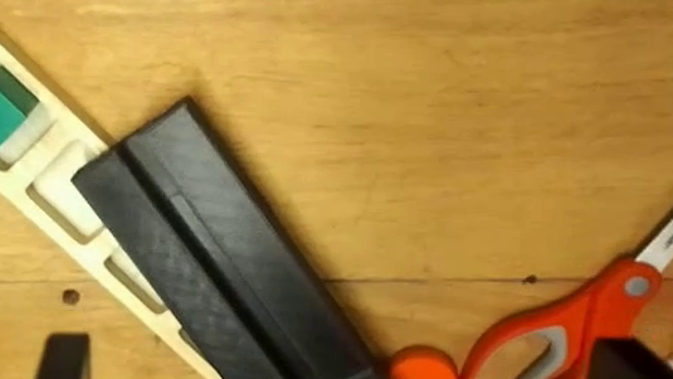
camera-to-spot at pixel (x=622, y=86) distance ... 421 mm
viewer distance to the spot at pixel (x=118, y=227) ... 413 mm
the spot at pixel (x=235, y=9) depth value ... 401 mm
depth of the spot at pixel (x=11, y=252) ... 434 mm
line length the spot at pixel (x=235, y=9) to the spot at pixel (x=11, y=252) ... 161 mm
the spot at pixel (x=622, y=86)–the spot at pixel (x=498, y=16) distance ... 61 mm
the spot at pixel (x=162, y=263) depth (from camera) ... 416 mm
